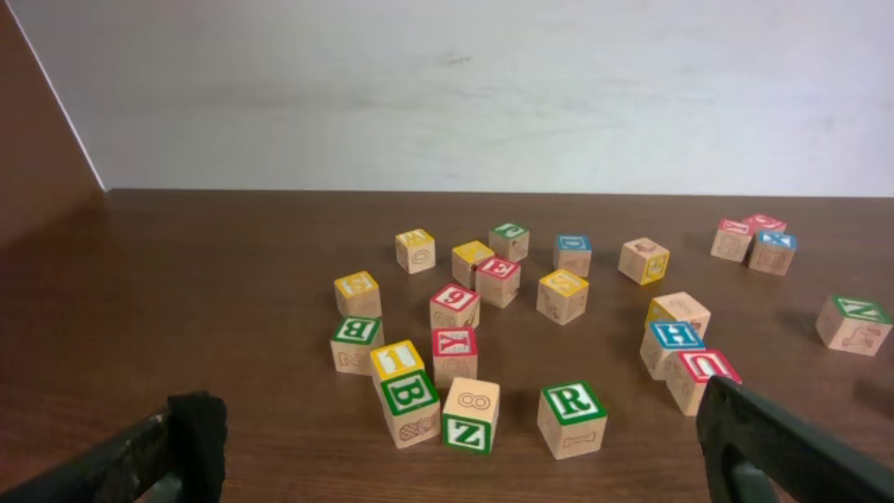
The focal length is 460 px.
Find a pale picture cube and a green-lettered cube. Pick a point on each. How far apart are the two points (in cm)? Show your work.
Pale picture cube: at (573, 253), depth ≈ 42.6 cm
Green-lettered cube: at (358, 337), depth ≈ 32.9 cm
Difference across the image ≈ 19.3 cm
Depth difference = 42.6 − 32.9 = 9.7 cm
Total distance = √(difference across the image² + depth difference²) = √(19.3² + 9.7²) = 21.6 cm
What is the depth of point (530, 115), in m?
0.565
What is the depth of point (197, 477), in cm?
8.2
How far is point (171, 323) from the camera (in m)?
0.394
